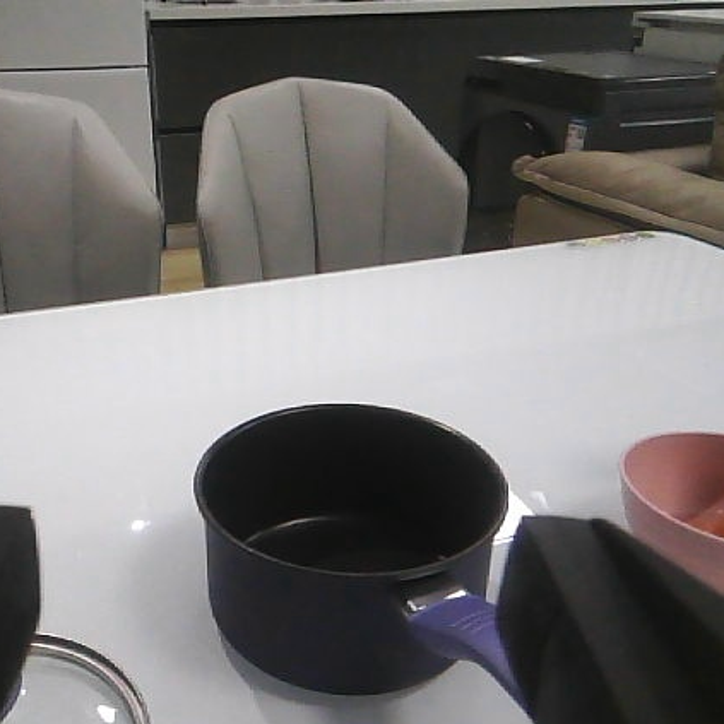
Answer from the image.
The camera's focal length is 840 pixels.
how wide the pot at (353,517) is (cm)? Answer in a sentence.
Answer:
In reality, the pot at (353,517) is 14 centimeters wide.
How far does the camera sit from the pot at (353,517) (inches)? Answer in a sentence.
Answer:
The pot at (353,517) sits 22 inches from the camera.
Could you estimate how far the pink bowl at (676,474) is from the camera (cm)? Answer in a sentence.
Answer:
From the lens, the pink bowl at (676,474) is about 55 centimeters away.
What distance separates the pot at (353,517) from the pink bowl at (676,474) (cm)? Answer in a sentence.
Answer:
The distance from the pot at (353,517) to the pink bowl at (676,474) is 21 centimeters.
